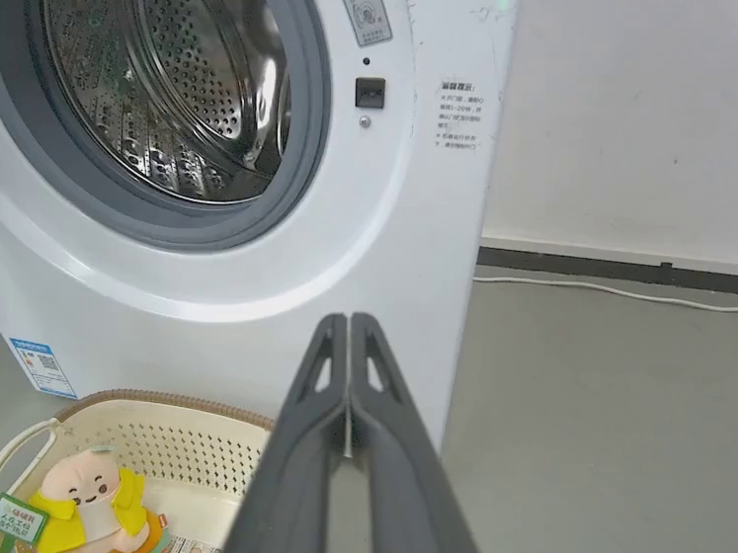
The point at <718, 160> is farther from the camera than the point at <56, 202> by 0.338 metres.
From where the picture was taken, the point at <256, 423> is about 0.524 metres away.
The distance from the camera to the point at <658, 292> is 0.958 metres.
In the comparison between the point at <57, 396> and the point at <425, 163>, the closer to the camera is the point at <425, 163>.
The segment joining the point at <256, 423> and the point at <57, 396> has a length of 0.424 metres.
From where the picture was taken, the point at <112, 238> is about 0.514 metres away.
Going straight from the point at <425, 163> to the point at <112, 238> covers 0.354 metres.
